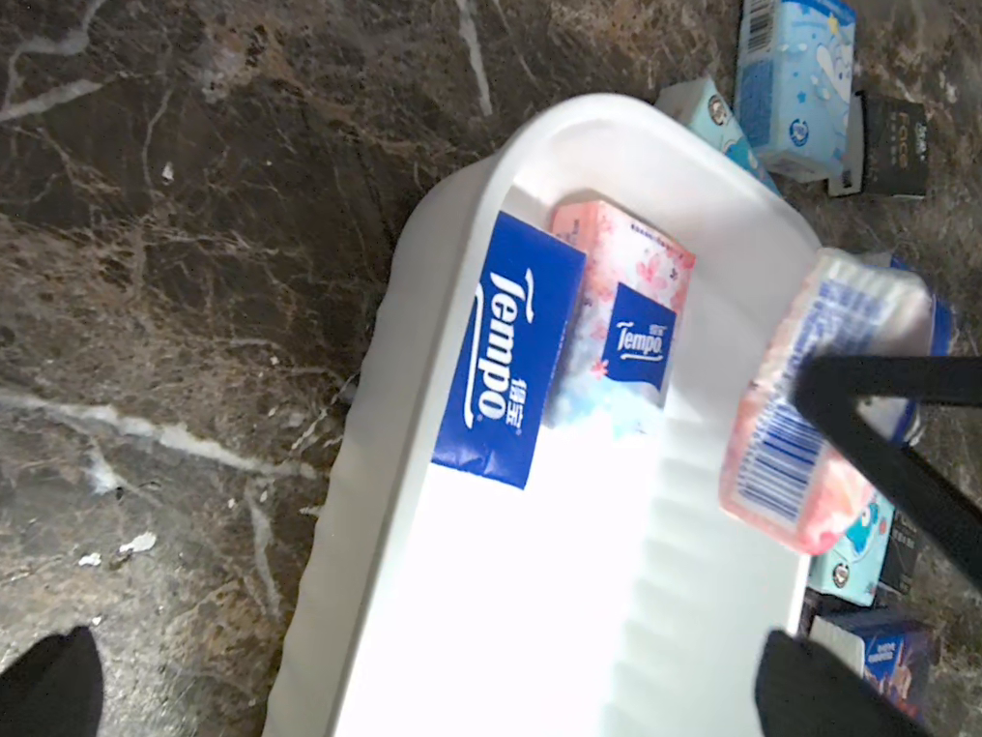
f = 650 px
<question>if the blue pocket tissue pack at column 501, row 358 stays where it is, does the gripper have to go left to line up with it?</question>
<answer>No</answer>
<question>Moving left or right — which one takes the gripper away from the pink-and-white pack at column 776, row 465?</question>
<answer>Left</answer>
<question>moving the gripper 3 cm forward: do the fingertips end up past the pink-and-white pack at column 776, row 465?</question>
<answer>No</answer>
